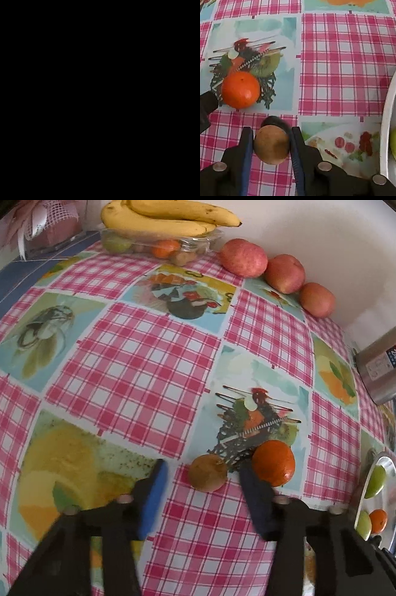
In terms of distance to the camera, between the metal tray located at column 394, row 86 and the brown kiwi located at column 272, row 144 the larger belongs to the metal tray.
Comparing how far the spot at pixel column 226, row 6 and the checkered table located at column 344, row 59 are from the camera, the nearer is the checkered table located at column 344, row 59.
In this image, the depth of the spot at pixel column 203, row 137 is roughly 17.3 cm.
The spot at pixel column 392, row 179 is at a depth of 13.8 cm.
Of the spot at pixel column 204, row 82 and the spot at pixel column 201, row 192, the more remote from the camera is the spot at pixel column 204, row 82.
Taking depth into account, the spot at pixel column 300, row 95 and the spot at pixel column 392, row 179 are 12.1 cm apart.
